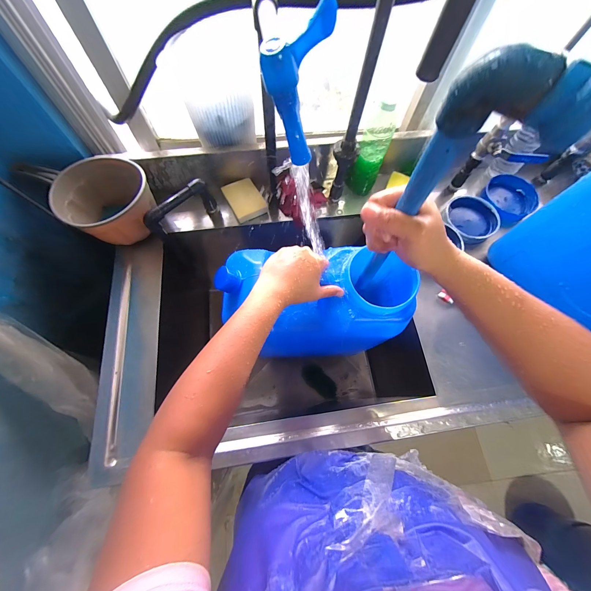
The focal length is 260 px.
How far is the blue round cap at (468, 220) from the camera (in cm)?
61.6
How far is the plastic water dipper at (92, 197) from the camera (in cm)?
53.8
